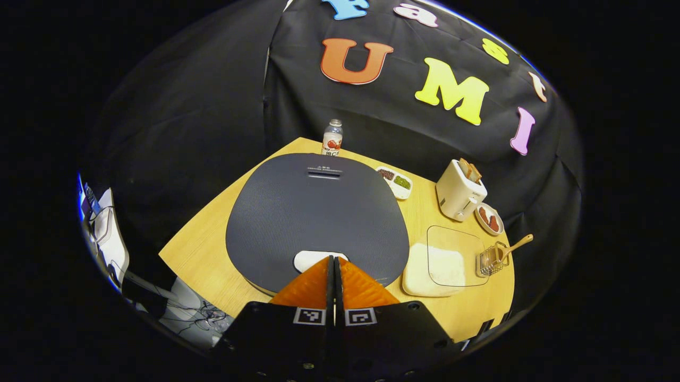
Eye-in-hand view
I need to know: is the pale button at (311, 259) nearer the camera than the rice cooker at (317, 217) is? Yep.
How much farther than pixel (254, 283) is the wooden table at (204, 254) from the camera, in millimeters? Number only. 137
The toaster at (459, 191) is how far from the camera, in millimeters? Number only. 427
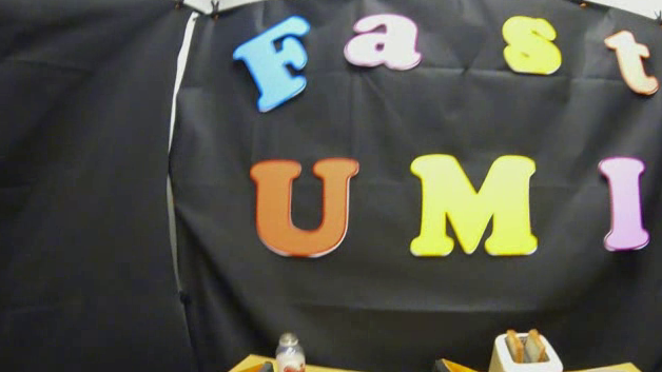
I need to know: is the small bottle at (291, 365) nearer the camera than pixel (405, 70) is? Yep.
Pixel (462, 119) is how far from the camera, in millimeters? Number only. 842
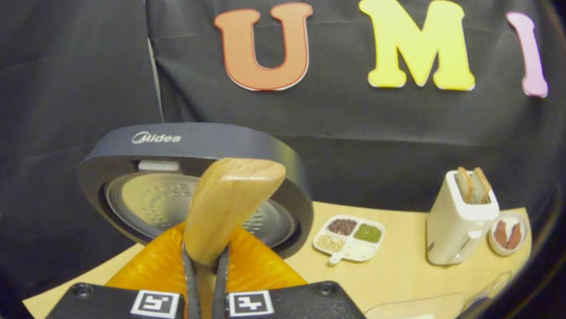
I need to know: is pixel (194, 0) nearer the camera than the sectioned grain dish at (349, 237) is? Nope.
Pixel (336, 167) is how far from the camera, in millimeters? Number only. 772
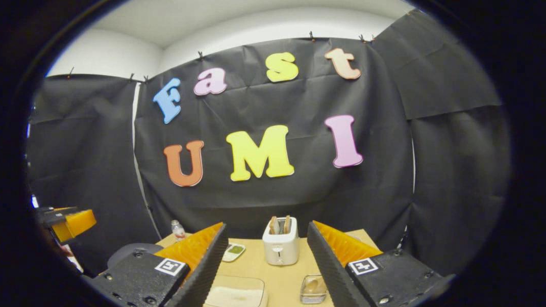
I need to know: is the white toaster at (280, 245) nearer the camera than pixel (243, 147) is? Yep.
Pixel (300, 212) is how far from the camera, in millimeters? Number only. 821
